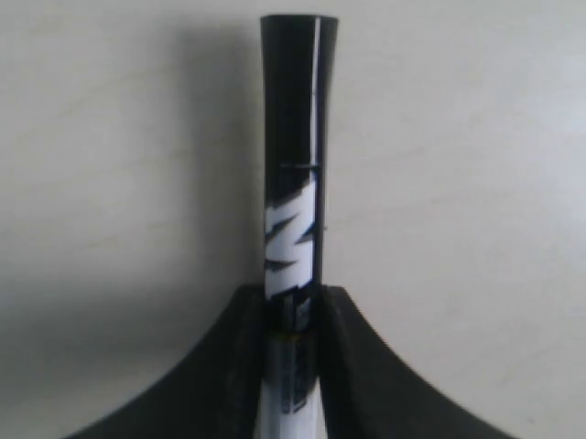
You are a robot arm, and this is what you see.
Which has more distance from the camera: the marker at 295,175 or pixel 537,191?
pixel 537,191
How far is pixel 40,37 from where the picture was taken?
approx. 10.2 cm
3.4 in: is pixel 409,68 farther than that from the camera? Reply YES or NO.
YES
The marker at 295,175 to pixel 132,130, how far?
approx. 4.3 cm
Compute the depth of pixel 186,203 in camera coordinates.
approx. 11.6 cm
